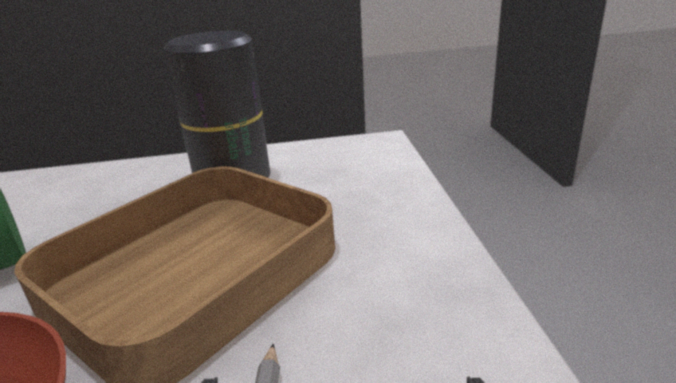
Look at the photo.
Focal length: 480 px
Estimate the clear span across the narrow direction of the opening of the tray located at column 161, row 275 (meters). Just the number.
0.125
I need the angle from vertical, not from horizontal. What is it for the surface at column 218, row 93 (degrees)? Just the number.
0
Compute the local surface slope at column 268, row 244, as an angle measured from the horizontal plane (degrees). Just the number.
0
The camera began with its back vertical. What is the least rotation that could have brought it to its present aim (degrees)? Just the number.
28
